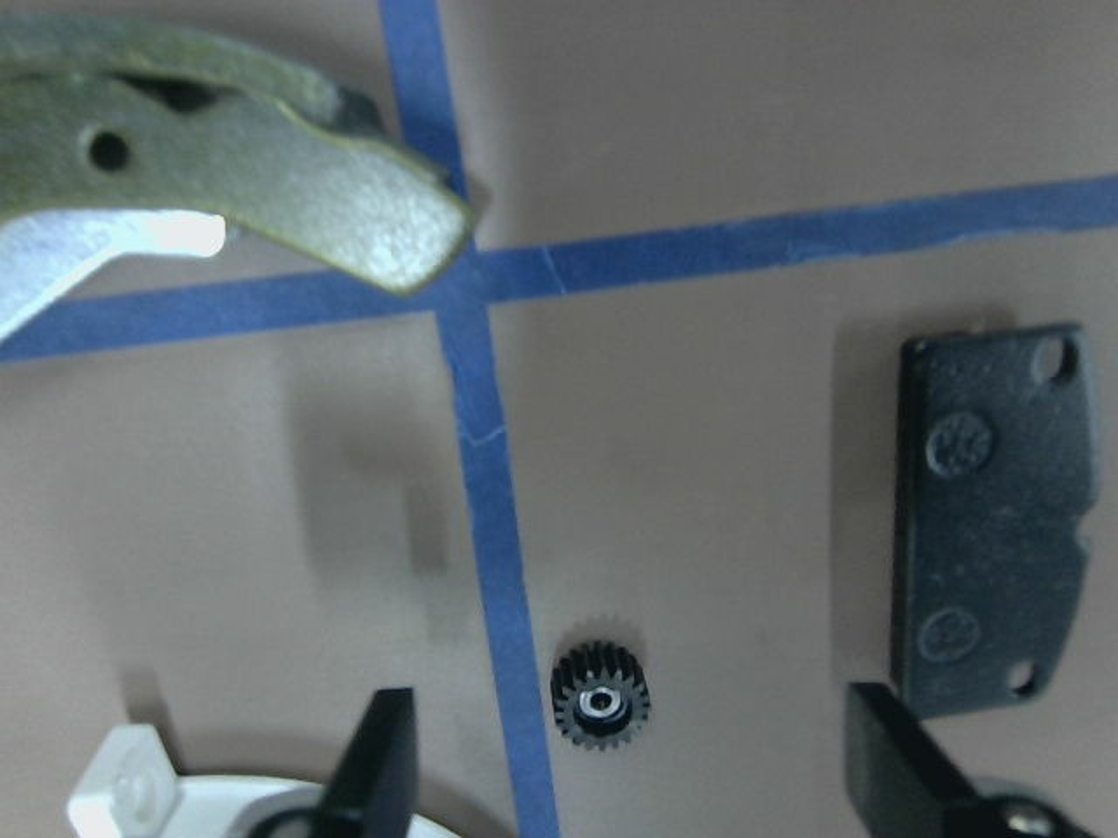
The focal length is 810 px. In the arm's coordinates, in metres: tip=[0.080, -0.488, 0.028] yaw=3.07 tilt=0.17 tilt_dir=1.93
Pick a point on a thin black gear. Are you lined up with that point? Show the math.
Thin black gear: pixel (600, 688)
Where the gripper would land: (612, 651)
Gap right in the image ≈ -0.004 m
Gap up in the image ≈ -0.006 m
Image right, in the arm's axes = (cos(yaw), sin(yaw)) = (cos(3.07), sin(3.07)) = (-0.997, 0.072)
Image up, in the arm's axes = (-sin(yaw), cos(yaw)) = (-0.072, -0.997)
Move = gap right × image right + gap up × image up = -0.004 × (-0.997, 0.072) + (-0.006) × (-0.072, -0.997) = (0.004, 0.006) m
Goal = tip + move = (0.080, -0.488) + (0.004, 0.006) = (0.084, -0.482) m
Length of the move = √(0.004² + 0.006²) = 0.007 m
Lined up (within 0.02 m)? 0.007 < 0.02, so yes
